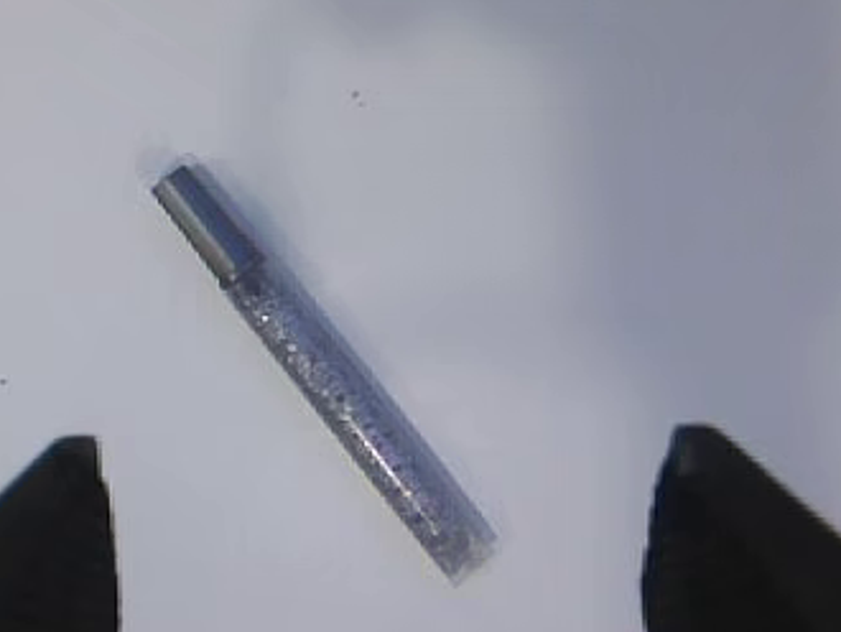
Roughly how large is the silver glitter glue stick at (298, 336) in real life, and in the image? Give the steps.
True span ≈ 13.0 cm
Endpoints: (169, 173), (479, 565)
Span in the image = sqrt((479 - 169)^2 + (565 - 173)^2) = 500 px
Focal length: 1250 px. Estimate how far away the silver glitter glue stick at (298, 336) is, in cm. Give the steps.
Distance = focal length * true span / span in the image = 1250 * 13.0 / 500 = 32.5 cm
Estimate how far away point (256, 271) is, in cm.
32.1
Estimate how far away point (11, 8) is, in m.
0.330
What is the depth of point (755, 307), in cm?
32.2
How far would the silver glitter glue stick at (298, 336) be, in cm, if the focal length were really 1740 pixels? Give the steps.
Distance = focal length * true span / span in the image = 1740 * 13.0 / 500 = 45.2 cm
